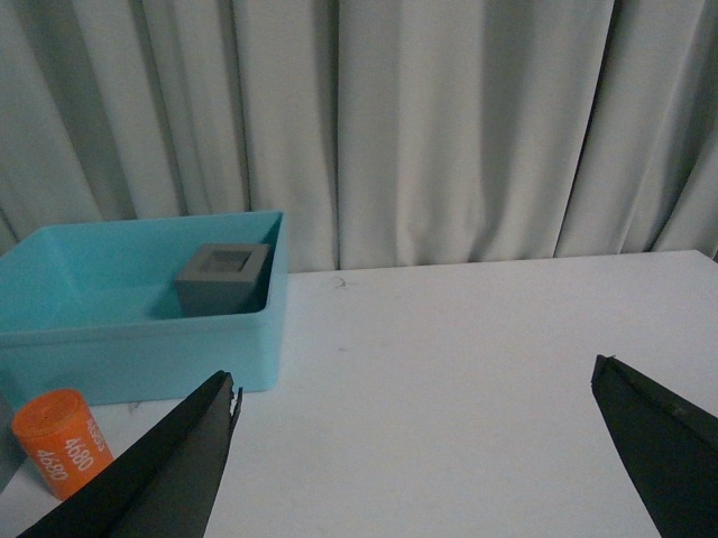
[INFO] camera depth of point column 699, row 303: 57.4 centimetres
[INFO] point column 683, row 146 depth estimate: 60.1 centimetres
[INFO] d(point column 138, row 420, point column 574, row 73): 60.6 centimetres
